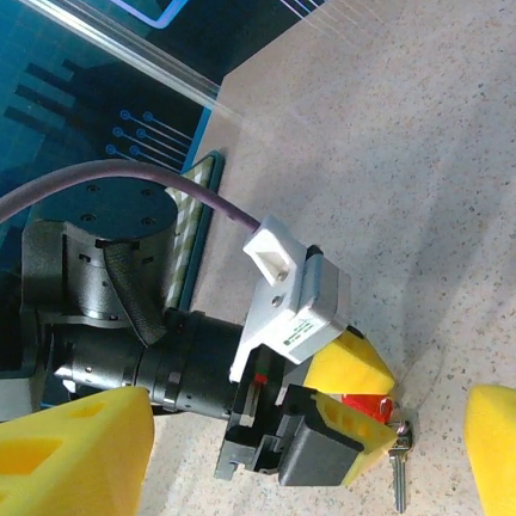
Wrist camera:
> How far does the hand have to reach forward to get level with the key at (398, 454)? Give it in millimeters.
132 millimeters
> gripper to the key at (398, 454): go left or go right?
right
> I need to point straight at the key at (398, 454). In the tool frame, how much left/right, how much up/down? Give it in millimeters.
right 59 millimeters, down 179 millimeters
